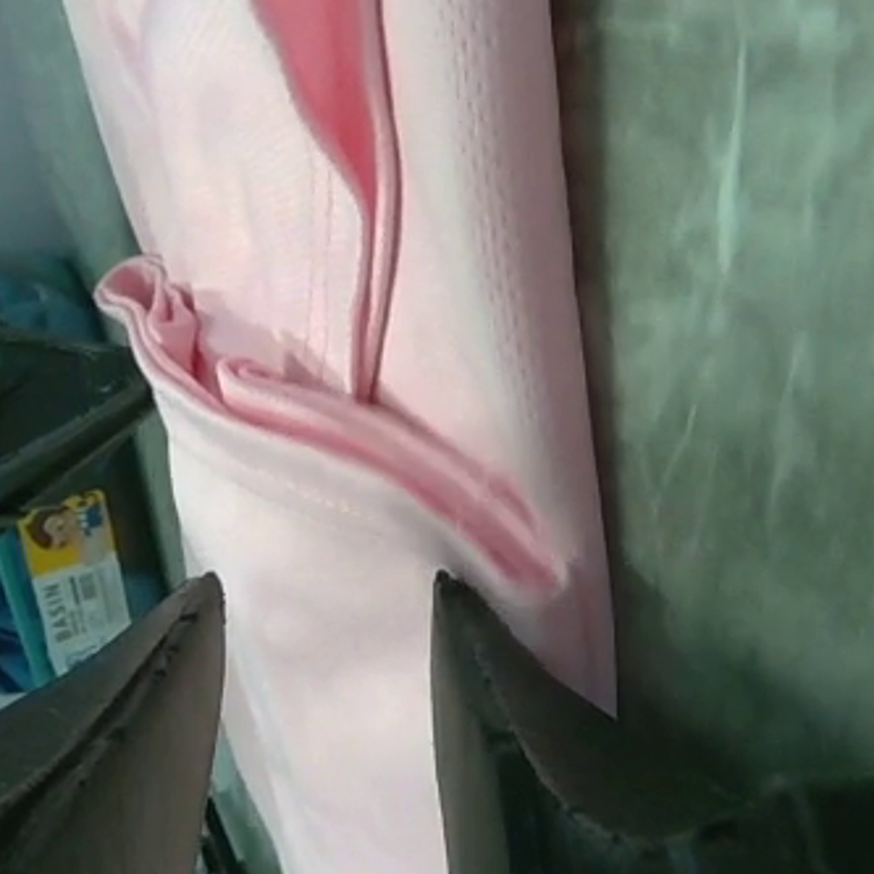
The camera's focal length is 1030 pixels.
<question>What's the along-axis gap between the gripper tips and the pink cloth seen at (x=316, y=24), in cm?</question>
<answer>About 3.6 centimetres.</answer>
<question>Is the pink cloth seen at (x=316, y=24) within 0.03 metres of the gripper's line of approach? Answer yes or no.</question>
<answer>No.</answer>
